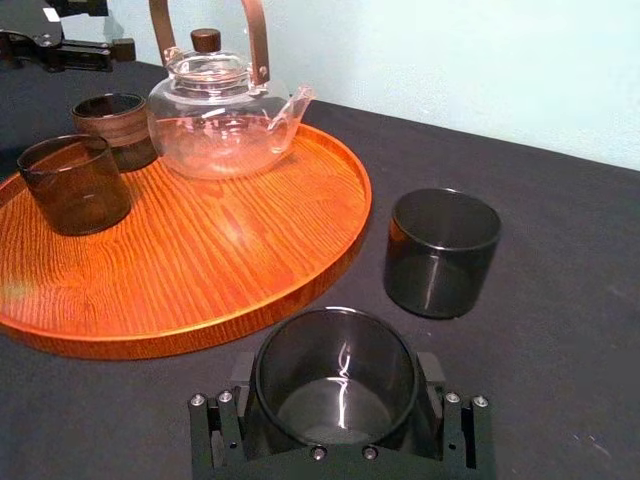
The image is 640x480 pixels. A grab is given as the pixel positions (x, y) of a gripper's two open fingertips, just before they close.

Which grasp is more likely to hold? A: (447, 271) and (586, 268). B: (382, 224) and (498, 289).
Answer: B

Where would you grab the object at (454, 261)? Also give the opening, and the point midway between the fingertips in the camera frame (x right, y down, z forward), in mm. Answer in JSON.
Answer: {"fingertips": [[371, 238], [507, 269]], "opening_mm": 88, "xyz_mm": [75, 5, 257]}

